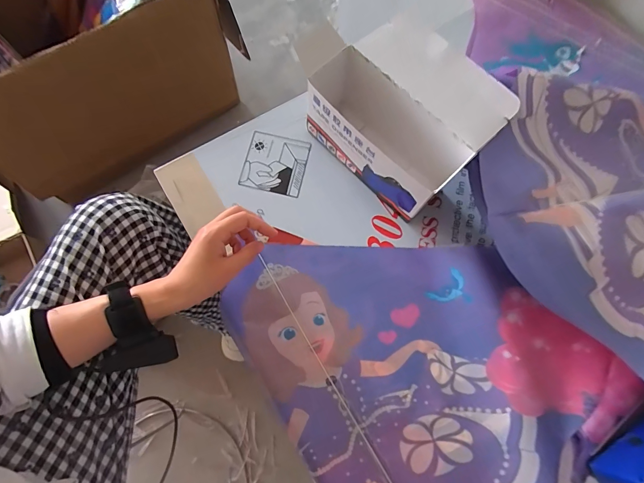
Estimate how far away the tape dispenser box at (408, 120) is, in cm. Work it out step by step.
Edges: (315, 29), (463, 167)
True size ≈ 27.4 cm
Size in pixels = √((463 - 315)² + (167 - 29)²) = 202 px
Focal length ≈ 340 px
Depth = focal length × true size / size in pixels = 340 × 27.4 / 202 = 46.1 cm
